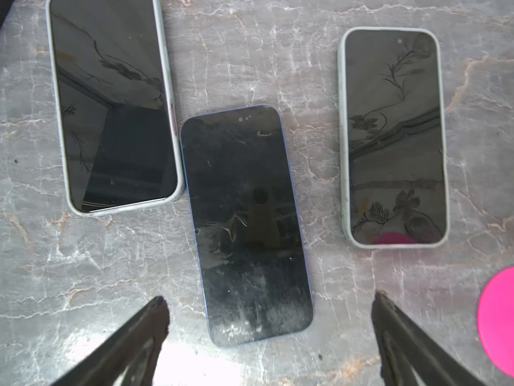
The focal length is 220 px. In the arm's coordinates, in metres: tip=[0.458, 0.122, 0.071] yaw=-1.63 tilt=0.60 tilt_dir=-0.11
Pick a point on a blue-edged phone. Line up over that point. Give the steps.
Blue-edged phone: pixel (244, 224)
Spot straight below the gripper: (263, 276)
Gap right in the image ≈ -0.013 m
Gap up in the image ≈ 0.032 m
Image right, in the arm's axes = (cos(yaw), sin(yaw)) = (cos(-1.63), sin(-1.63)) = (-0.059, -0.998)
Image up, in the arm's axes = (-sin(yaw), cos(yaw)) = (0.998, -0.059)
Move = gap right × image right + gap up × image up = -0.013 × (-0.059, -0.998) + 0.032 × (0.998, -0.059) = (0.033, 0.011) m
Goal = tip + move = (0.458, 0.122) + (0.033, 0.011) = (0.491, 0.133) m
Distance to move = √(0.033² + 0.011²) = 0.035 m
Lined up to begin with (within 0.02 m)? 0.035 ≥ 0.02, so no
